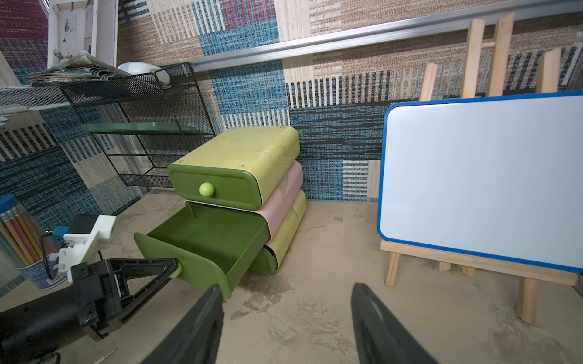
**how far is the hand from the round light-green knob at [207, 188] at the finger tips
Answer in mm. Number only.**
296

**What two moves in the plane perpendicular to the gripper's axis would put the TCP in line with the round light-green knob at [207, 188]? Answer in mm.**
142 to the left, then 82 down

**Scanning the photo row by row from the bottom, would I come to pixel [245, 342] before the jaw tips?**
yes

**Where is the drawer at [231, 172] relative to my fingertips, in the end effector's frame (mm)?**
93 to the left, then 48 down, then 235 forward

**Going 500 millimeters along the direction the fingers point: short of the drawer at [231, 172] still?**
no

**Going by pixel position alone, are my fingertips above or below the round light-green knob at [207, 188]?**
below

